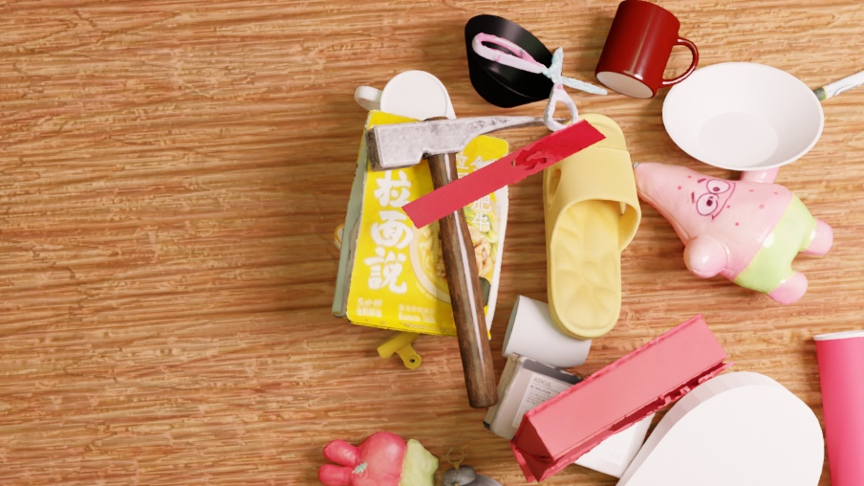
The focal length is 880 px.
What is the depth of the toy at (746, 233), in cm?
97.8
